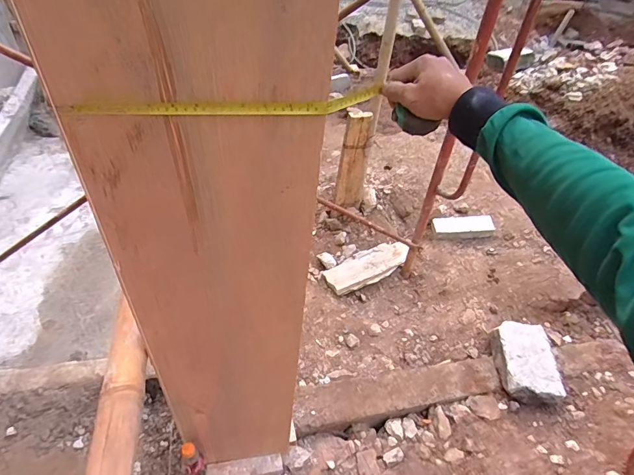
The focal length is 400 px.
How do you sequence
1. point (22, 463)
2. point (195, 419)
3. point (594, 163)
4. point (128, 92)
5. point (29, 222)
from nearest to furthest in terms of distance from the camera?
point (594, 163), point (128, 92), point (195, 419), point (22, 463), point (29, 222)

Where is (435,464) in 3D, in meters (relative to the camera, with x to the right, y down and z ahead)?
(0.406, 0.780, 1.364)

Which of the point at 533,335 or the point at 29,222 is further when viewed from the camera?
the point at 29,222

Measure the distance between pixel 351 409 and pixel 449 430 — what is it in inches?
14.35

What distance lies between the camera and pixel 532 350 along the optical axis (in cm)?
158.9

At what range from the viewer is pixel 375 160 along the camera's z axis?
2.517 meters

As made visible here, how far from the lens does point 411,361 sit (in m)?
1.656

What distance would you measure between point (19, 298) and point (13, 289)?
0.067 meters

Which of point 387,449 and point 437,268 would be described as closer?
point 387,449

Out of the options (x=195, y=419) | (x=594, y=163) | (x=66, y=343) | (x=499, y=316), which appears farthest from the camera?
(x=499, y=316)

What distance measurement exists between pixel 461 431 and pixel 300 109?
141.5 cm

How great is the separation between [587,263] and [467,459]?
1.304 m

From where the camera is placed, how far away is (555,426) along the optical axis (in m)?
1.479

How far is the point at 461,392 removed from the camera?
61.59 inches

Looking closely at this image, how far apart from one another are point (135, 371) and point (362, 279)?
4.330 ft

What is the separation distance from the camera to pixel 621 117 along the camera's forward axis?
227.9 centimetres

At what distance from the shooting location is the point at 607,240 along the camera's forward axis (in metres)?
0.321

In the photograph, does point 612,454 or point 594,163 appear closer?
point 594,163

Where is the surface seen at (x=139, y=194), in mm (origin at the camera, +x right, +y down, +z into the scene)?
(-230, -56, 518)

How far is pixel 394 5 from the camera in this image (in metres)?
1.467

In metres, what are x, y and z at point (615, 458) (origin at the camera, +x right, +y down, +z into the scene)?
(1.015, 0.752, 1.355)

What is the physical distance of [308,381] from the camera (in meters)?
1.564

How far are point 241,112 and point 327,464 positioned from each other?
1329mm
